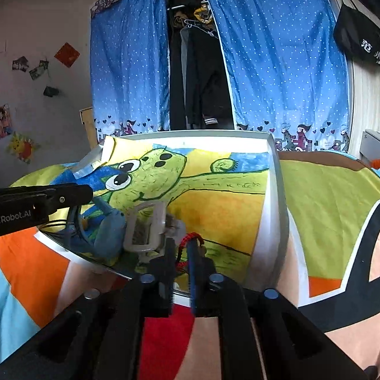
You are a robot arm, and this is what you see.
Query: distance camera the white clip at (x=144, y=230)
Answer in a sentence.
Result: The estimated depth of the white clip at (x=144, y=230) from the camera is 6.2 inches.
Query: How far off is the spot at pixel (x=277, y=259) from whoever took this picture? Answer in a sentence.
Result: The camera's distance to the spot at pixel (x=277, y=259) comes out to 4.8 inches.
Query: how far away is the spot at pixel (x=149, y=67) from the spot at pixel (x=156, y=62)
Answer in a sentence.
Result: In the real scene, the spot at pixel (x=156, y=62) and the spot at pixel (x=149, y=67) are separated by 2.2 inches, point to point.
